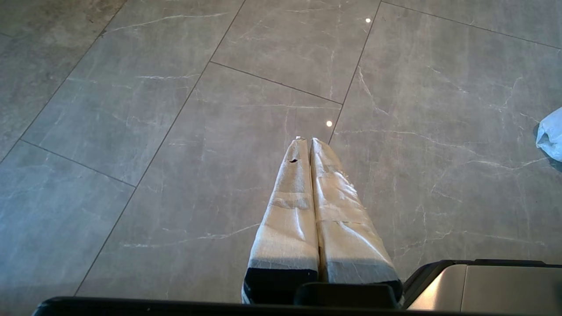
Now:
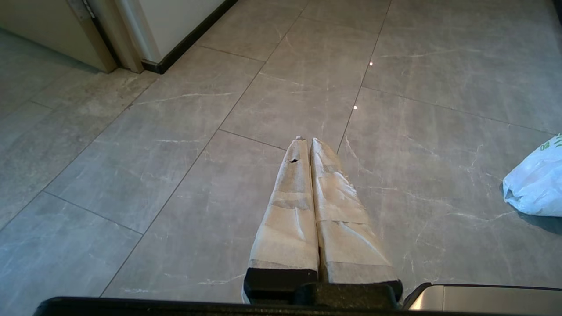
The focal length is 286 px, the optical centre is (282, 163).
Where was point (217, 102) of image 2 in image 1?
[206, 25]
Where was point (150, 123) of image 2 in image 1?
[130, 56]
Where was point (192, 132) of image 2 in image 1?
[180, 65]
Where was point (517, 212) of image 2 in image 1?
[548, 159]
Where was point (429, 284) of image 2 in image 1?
[450, 262]
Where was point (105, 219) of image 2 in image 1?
[93, 171]
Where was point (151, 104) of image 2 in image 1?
[128, 30]
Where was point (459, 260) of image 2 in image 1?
[476, 213]
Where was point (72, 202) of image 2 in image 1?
[54, 152]
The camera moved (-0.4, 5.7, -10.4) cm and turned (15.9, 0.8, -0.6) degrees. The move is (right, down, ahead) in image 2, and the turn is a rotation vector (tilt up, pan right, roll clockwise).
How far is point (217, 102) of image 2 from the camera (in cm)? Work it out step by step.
In image 1: (206, 25)
Lens distortion: small
Corrected for the turn = (206, 25) rotated by (-15.9, -0.8, 0.6) degrees = (209, 112)
Parallax in y = 112 - 102 = 10 px
Pixels from centre = 112 - 163 = -51 px
Depth = (focal length * move down - pixels from centre * move ahead) / parallax = (286 * 5.7 - (-51) * (-10.4)) / 10 = (1630.2 - 530.4) / 10 = 1099.8 / 10 = 110.0 cm
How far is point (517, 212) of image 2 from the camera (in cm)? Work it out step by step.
In image 1: (548, 159)
Lens distortion: small
Corrected for the turn = (548, 159) rotated by (-15.9, -0.8, 0.6) degrees = (550, 243)
Parallax in x = 550 - 517 = 33 px
Pixels from centre = 550 - 282 = 268 px
Depth = (focal length * move right - pixels from centre * move ahead) / parallax = (286 * (-0.4) - 268 * (-10.4)) / 33 = (-114.4 - (-2787.2)) / 33 = 2672.8 / 33 = 81.0 cm
